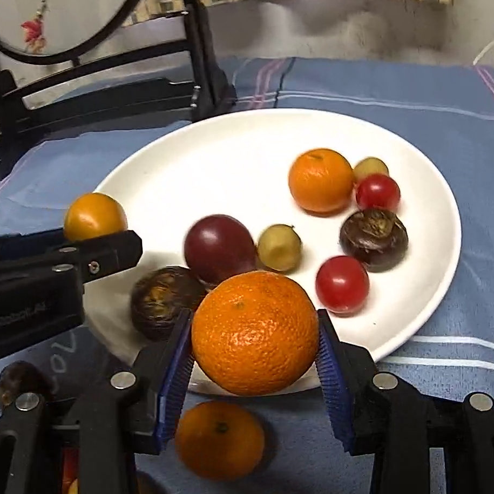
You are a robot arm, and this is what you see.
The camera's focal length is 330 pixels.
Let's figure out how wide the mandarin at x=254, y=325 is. About 4cm.
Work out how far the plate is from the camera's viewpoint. 28cm from the camera.
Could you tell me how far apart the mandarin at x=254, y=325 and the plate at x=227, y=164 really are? Somewhere around 21cm.
